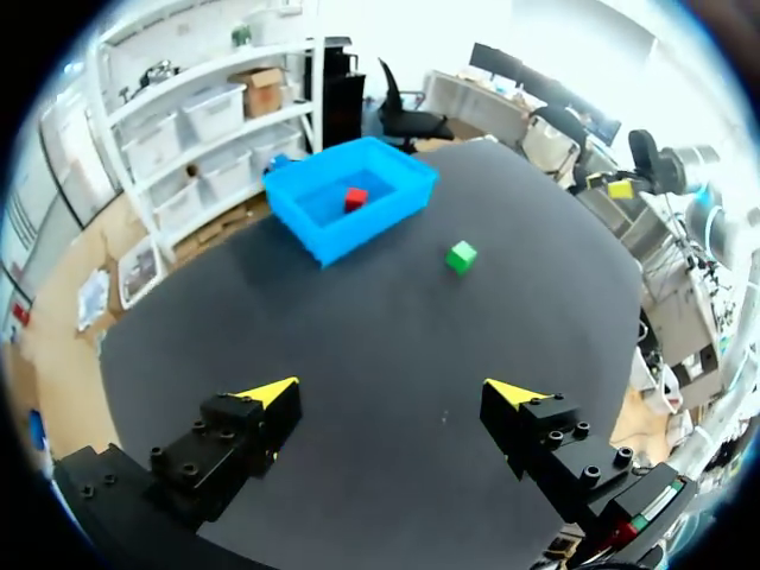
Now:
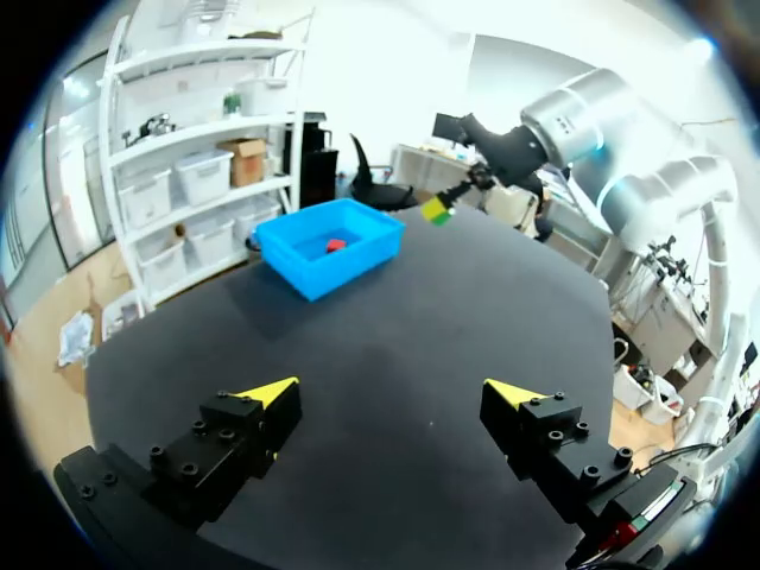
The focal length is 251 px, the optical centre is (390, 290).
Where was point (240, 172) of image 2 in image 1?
[255, 103]
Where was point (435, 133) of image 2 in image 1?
[472, 62]
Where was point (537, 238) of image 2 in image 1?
[572, 188]
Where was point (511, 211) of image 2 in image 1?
[549, 155]
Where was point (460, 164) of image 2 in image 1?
[498, 97]
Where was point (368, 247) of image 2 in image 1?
[392, 203]
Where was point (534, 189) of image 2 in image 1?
[576, 138]
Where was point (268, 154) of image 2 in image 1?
[287, 82]
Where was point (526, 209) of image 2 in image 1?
[566, 156]
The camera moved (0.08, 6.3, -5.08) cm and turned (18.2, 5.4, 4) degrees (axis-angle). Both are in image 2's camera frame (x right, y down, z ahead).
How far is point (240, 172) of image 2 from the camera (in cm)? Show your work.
In image 1: (255, 103)
Lens distortion: too large to triangulate
Depth ~ 108.7 cm
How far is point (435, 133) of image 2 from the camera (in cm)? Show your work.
In image 1: (472, 62)
Lens distortion: too large to triangulate
Depth ~ 282.3 cm
